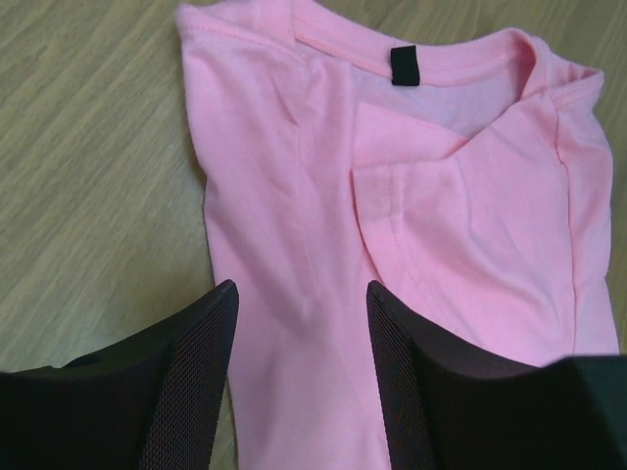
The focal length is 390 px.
* **the pink cloth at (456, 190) distance (gripper tips):** 92 millimeters.
